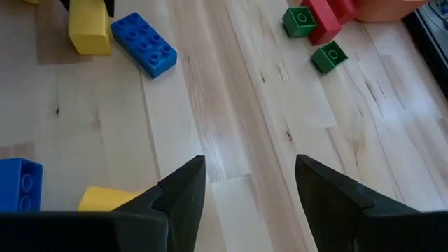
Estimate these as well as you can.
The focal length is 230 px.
Specify the displacement of the fingertips to the red block at (329, 28), resolved along the gripper's left-right, up-down and forward-back axes. I need it in meters. Round it. Return JSON. Use signs: + is left and down and forward. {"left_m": -0.12, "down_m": -0.07, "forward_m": 0.22}
Please say if the blue block at (138, 38) is on the left or right of the tool. Return JSON. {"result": "left"}
What's the approach distance from the fingertips to the blue block at (138, 38), in meters? Round it. Return JSON. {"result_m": 0.15}
Is the green block at (299, 23) left or right of the robot hand? Return JSON. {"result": "right"}
How much farther forward along the gripper's axis is the green block at (299, 23) than the fingertips, in meters? Round it. Return JSON. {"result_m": 0.23}
In the camera on the hand, the green block at (299, 23) is how much up or down from the gripper center line, in meters? Round it. Return JSON. Use signs: + is down. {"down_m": -0.08}
